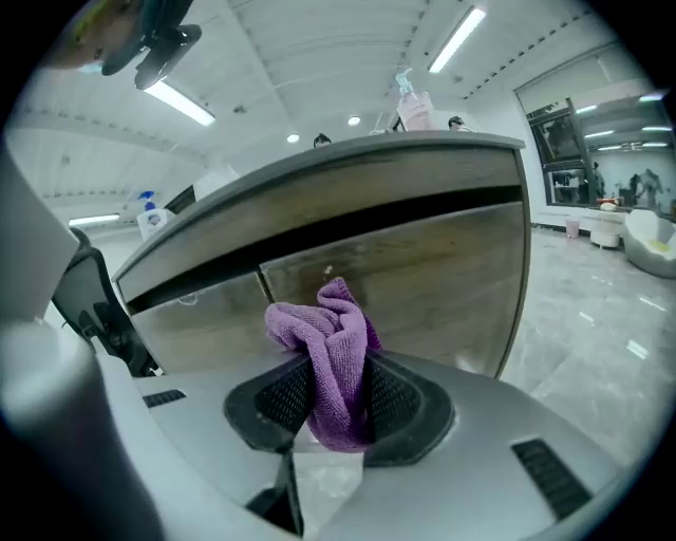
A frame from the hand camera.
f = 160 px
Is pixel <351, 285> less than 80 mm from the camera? no
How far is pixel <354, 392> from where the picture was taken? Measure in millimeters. about 88 mm
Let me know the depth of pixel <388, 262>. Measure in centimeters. about 16.5 cm
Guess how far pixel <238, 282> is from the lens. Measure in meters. about 0.169 m
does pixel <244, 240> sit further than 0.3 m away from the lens no
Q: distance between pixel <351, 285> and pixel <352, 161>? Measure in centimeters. about 12.6 cm
